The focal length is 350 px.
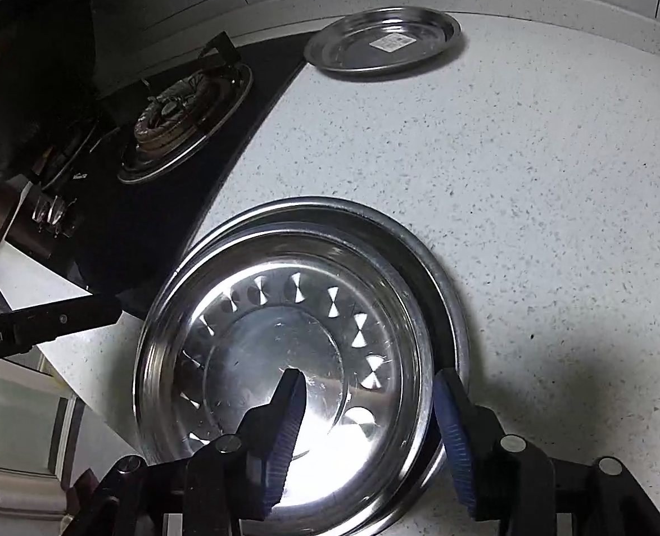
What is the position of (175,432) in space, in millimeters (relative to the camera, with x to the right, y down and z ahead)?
(-93, 94, 173)

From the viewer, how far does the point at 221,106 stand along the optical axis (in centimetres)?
31.2

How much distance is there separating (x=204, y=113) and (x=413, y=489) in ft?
1.166

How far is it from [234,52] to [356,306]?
1.227ft

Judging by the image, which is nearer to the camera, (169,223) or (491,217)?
(491,217)

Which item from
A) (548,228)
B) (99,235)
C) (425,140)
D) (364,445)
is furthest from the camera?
(99,235)

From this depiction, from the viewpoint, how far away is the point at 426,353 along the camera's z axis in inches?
5.69

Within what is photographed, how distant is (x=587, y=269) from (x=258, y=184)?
231 millimetres

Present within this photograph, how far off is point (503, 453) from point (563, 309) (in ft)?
0.407

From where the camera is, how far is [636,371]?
4.95 inches

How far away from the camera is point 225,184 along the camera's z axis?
0.264 meters

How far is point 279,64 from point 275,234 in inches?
9.71

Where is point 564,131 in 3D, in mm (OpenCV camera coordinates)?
(174, -108, 205)

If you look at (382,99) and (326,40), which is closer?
(382,99)

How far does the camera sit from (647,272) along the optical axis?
0.145 m

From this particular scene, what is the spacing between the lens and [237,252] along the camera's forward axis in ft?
0.674

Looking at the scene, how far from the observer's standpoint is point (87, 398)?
214 millimetres

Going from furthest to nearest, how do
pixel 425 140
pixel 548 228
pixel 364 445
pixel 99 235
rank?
pixel 99 235 > pixel 425 140 > pixel 548 228 > pixel 364 445

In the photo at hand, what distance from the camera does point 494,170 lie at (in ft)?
0.671

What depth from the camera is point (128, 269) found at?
0.819 feet

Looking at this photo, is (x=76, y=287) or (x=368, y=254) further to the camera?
(x=76, y=287)

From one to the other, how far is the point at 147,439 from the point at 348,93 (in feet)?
0.992

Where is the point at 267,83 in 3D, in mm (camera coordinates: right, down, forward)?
(-67, -190, 318)
